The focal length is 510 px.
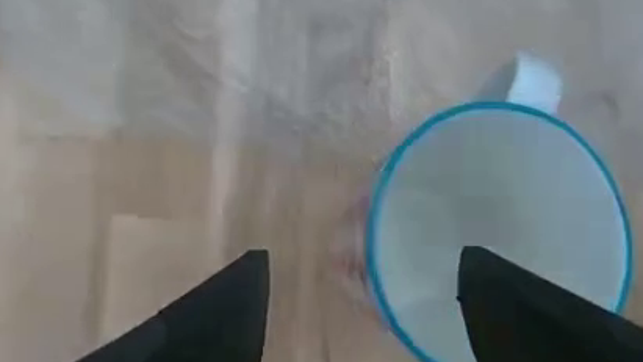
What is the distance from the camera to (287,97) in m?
0.25

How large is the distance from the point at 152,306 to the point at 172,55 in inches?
4.68

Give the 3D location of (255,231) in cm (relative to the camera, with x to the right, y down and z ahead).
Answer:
(-3.1, 2.4, 24.1)

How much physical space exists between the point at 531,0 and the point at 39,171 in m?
0.27

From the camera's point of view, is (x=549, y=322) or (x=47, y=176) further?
(x=47, y=176)

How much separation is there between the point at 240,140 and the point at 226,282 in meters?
0.17

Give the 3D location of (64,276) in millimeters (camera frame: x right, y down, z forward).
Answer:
(-114, 42, 223)

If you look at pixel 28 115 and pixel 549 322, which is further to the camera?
pixel 28 115

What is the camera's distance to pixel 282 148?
24.9 cm

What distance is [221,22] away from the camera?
0.827ft

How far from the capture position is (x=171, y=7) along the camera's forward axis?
24.9cm

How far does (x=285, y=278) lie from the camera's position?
240 millimetres

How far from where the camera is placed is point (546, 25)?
0.936ft

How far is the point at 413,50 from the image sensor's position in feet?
0.88

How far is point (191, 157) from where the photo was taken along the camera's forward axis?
24.0 centimetres

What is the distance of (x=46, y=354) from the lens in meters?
0.22

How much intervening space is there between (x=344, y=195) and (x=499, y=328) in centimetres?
16.6

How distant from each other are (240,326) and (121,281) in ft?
0.55

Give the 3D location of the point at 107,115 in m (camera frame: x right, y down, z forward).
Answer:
(-0.101, -0.031, 0.236)

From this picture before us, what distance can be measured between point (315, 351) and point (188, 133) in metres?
0.12
